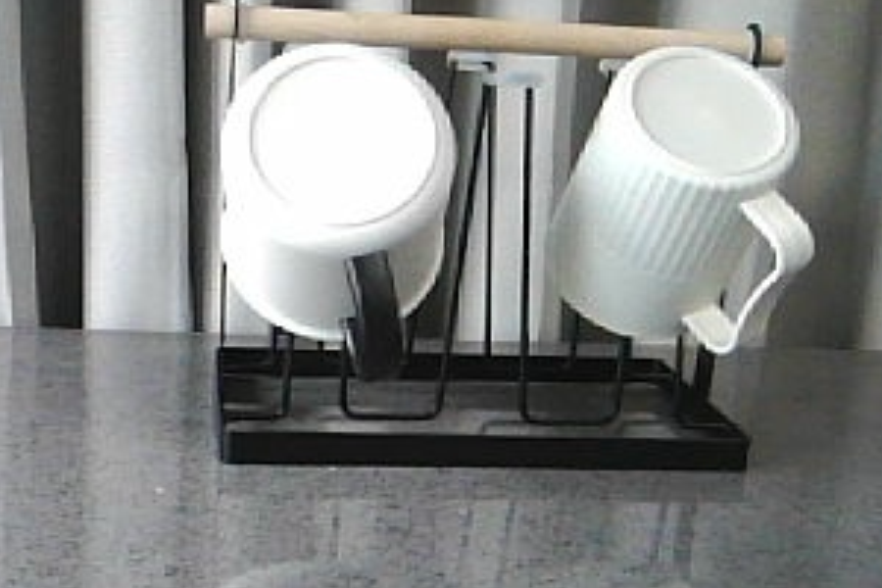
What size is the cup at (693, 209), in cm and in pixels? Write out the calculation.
True size ≈ 11.6 cm
Endpoints: (637, 335), (755, 72)
Size in pixels = √((755 - 637)² + (335 - 72)²) = 288 px
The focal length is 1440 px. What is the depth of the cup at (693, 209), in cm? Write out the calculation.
Depth = focal length × true size / size in pixels = 1440 × 11.6 / 288 = 58.0 cm
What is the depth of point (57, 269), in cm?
78.4
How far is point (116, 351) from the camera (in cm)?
72.7
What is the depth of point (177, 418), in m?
0.63
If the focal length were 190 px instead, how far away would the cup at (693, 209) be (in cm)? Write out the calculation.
Depth = focal length × true size / size in pixels = 190 × 11.6 / 288 = 7.7 cm
